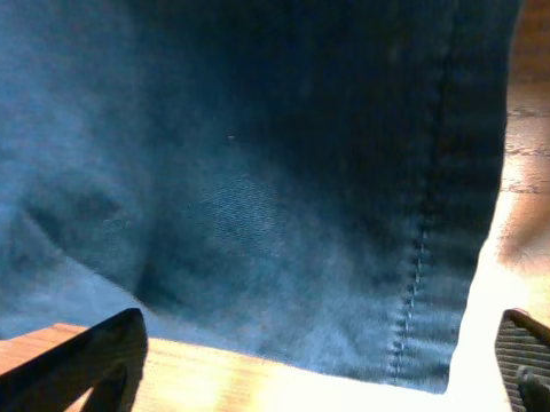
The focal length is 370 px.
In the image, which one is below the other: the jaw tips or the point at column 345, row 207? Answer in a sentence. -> In the image, the jaw tips are below the point at column 345, row 207.
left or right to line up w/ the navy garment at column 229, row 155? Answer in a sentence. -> To bring the tool in line with the navy garment at column 229, row 155, nudge it left.
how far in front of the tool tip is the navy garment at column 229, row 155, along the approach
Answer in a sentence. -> The axial distance from the jaws to the navy garment at column 229, row 155 is 24 mm.
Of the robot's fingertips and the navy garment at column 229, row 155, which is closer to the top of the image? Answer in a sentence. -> The navy garment at column 229, row 155 is closer to the top edge than the robot's fingertips.
